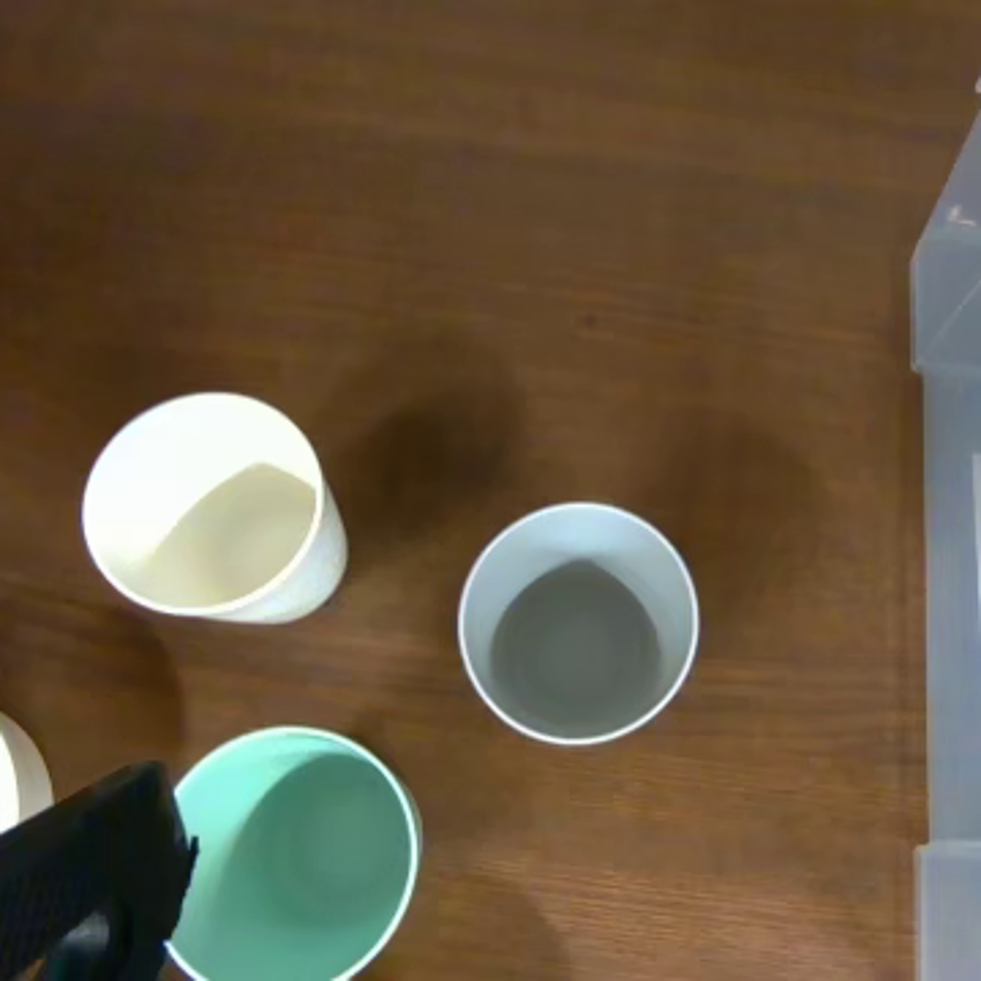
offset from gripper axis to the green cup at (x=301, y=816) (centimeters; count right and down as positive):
[-11.9, 18.5]
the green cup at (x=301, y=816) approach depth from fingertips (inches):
6.9
